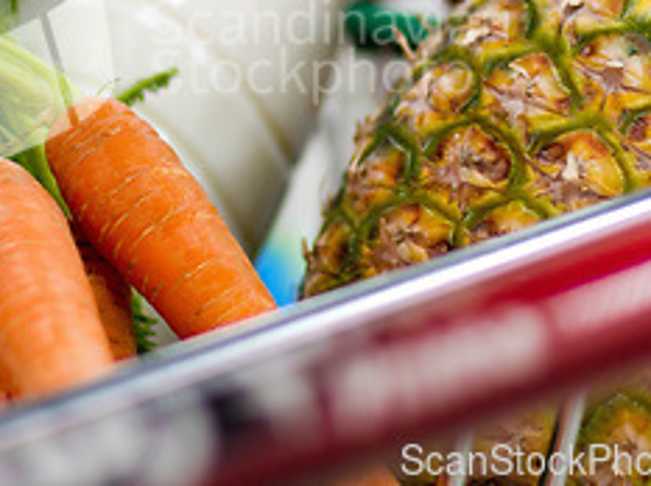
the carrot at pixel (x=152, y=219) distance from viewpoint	331 mm
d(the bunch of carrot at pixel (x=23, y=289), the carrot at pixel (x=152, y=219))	35 mm
